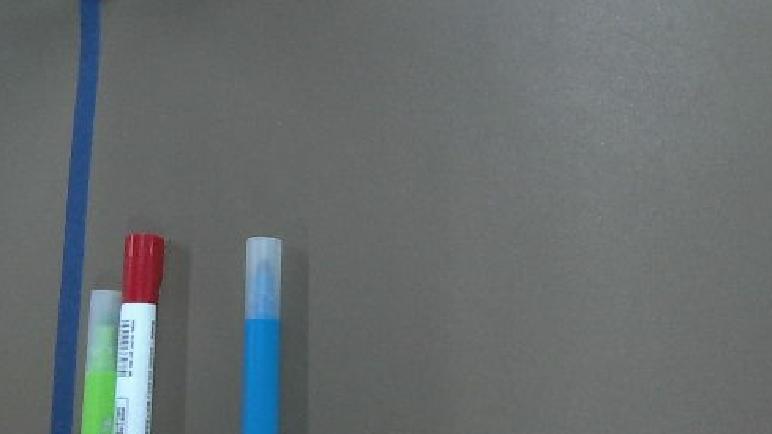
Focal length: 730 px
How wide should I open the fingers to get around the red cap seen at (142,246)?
1.6 centimetres
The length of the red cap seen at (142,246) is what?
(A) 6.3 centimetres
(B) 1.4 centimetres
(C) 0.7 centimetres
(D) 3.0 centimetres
D
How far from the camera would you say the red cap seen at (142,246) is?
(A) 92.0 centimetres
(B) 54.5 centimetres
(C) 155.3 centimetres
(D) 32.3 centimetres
D
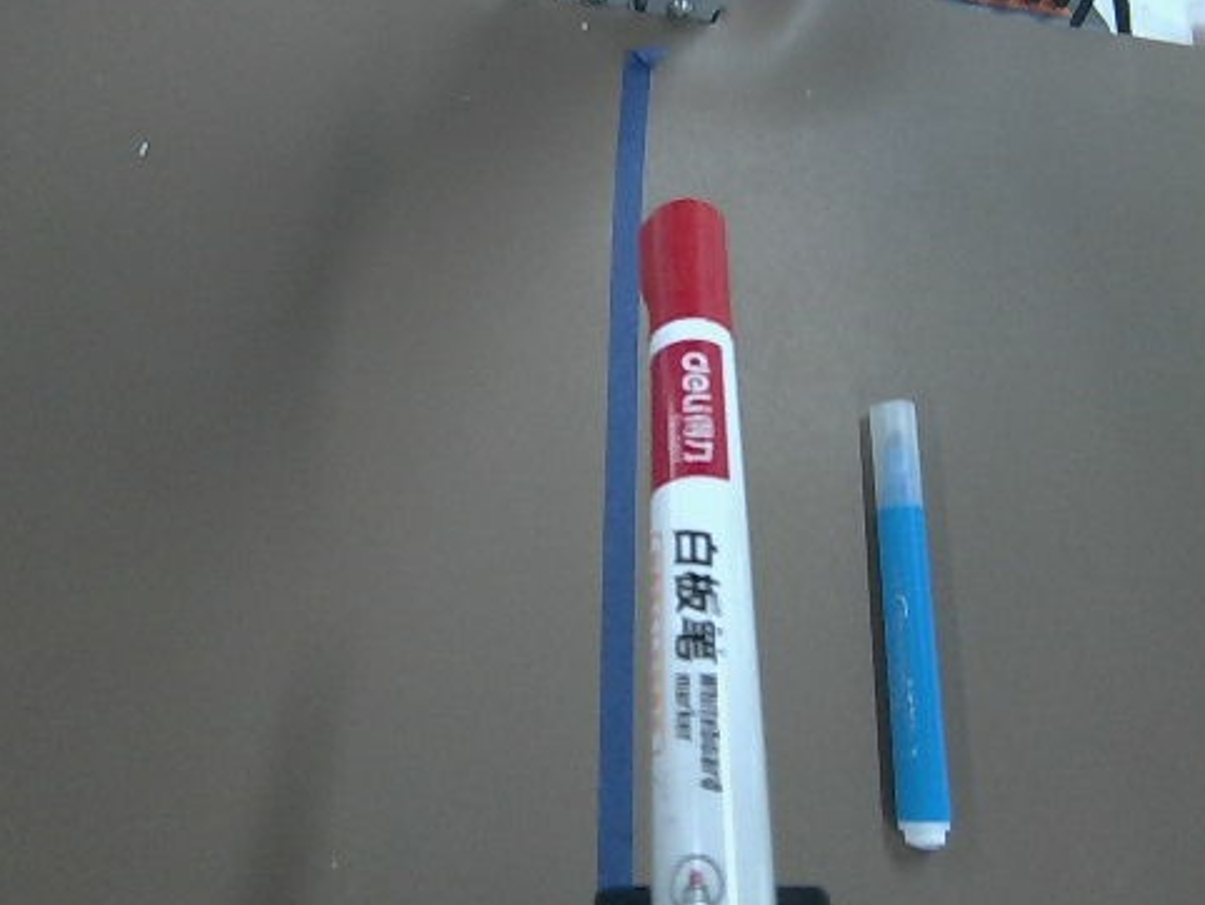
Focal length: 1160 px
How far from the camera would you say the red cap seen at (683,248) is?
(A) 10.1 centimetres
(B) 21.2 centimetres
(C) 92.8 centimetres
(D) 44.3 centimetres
B
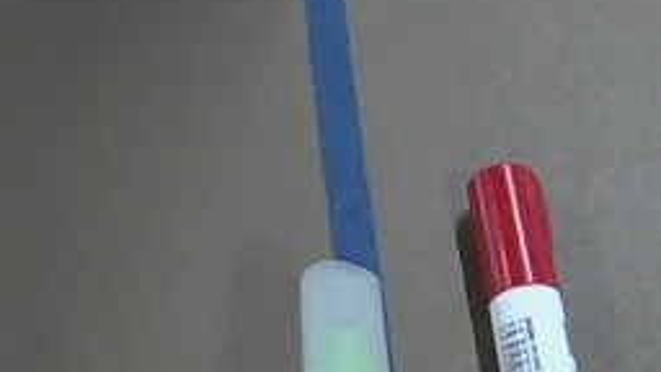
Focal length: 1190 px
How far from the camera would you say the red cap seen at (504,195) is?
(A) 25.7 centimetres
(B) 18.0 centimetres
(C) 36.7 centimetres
A
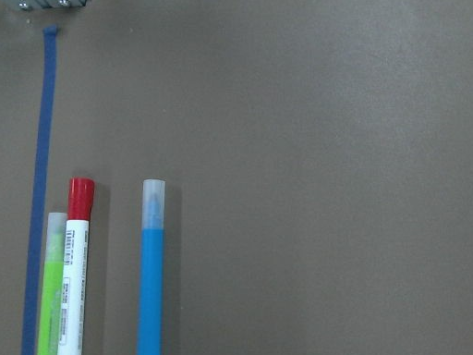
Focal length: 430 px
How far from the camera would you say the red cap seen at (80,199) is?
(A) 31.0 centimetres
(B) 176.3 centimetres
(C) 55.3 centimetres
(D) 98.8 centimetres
A
